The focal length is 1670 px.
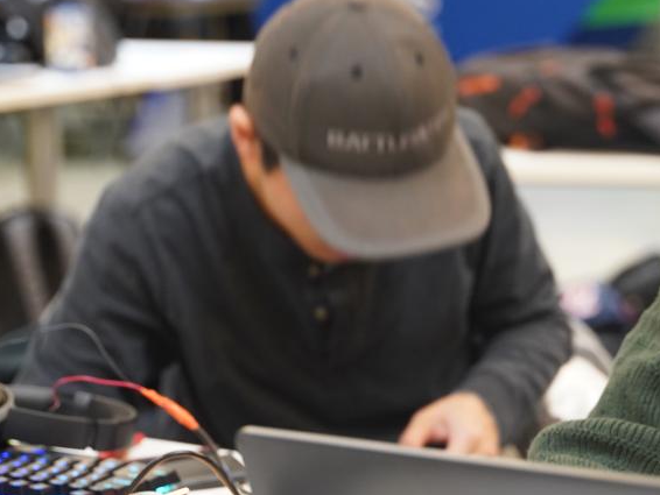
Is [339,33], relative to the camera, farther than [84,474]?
Yes

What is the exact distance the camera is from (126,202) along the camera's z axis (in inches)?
76.2

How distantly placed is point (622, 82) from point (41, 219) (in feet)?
4.23

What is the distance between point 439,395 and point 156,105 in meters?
5.10

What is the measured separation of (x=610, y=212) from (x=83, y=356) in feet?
6.15

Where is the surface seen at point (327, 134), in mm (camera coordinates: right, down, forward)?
(-3, -121, 1782)

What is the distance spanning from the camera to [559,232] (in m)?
3.57

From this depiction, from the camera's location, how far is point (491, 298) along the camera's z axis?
2.09m

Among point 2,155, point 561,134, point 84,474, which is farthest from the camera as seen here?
point 2,155

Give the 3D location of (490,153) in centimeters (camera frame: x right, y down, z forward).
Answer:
(20, -12, 208)

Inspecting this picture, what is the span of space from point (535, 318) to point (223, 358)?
0.41 meters

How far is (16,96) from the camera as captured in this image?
4143 millimetres

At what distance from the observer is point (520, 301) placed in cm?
209

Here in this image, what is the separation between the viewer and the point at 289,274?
6.38 ft

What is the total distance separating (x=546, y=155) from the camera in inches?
138

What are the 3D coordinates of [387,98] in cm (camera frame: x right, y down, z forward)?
(6, -16, 178)

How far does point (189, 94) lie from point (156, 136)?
3.71ft

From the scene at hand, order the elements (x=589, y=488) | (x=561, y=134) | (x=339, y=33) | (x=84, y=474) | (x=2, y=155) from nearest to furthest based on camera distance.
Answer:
(x=589, y=488) → (x=84, y=474) → (x=339, y=33) → (x=561, y=134) → (x=2, y=155)

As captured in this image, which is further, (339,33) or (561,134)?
(561,134)

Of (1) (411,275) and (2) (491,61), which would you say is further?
(2) (491,61)

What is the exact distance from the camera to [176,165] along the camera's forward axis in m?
1.96

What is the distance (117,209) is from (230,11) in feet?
20.9

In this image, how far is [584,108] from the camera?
11.4 ft
